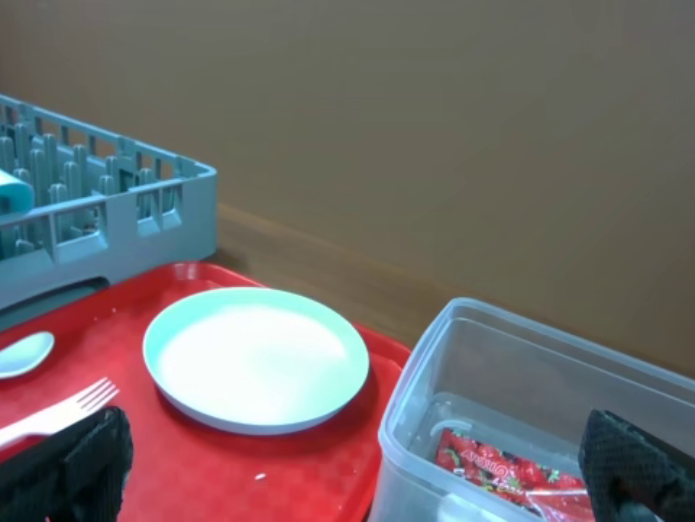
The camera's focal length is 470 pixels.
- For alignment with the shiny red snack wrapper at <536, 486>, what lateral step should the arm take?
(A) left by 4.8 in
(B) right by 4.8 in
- B
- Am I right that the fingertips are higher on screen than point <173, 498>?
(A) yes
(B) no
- A
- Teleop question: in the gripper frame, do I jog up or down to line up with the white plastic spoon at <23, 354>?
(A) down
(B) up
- A
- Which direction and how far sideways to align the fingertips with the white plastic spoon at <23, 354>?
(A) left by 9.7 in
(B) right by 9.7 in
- A
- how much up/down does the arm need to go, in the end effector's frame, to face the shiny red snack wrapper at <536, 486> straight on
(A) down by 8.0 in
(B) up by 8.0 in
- A
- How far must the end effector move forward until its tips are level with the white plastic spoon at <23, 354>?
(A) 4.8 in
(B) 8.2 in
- B
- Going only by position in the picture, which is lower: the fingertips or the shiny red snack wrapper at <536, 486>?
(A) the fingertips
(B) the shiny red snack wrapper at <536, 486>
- B
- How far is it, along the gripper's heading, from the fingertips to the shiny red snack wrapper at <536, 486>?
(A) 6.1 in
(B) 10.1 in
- A
